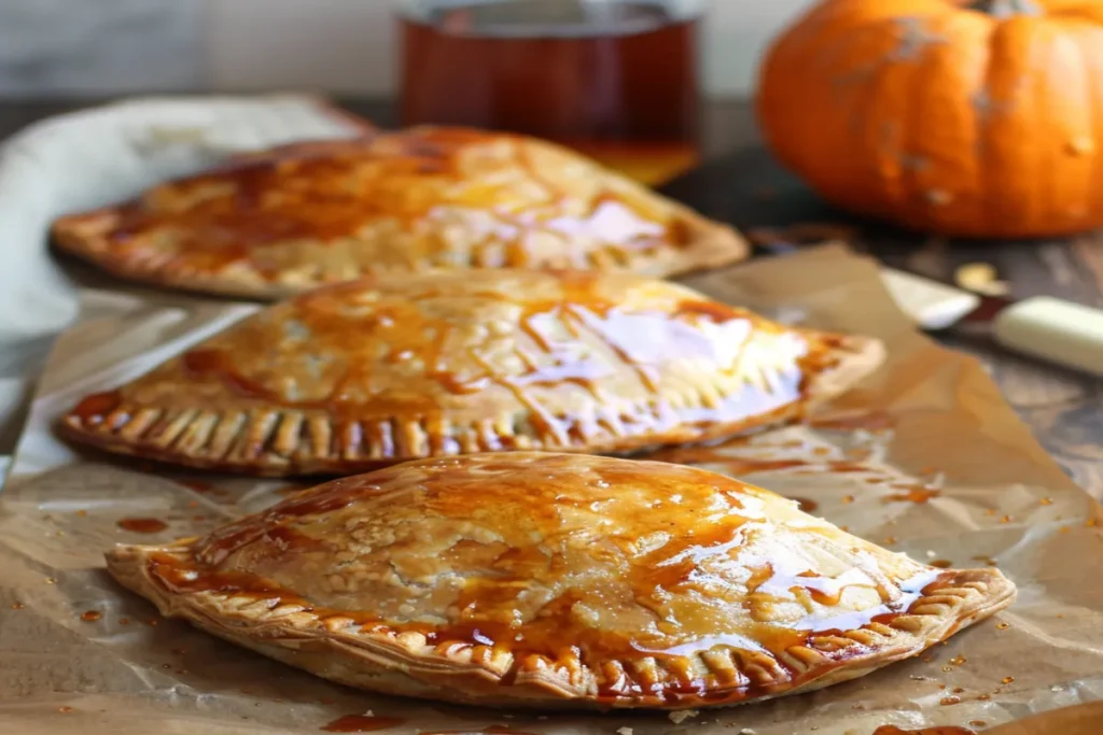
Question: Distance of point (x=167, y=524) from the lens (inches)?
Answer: 19.6 inches.

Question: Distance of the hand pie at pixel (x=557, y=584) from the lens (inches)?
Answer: 16.4 inches.

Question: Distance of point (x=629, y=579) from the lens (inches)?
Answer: 16.4 inches.

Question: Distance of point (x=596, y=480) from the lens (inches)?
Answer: 17.3 inches.

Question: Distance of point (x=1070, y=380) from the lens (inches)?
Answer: 22.6 inches.

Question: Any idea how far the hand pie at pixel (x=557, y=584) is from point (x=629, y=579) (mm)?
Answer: 14 millimeters.

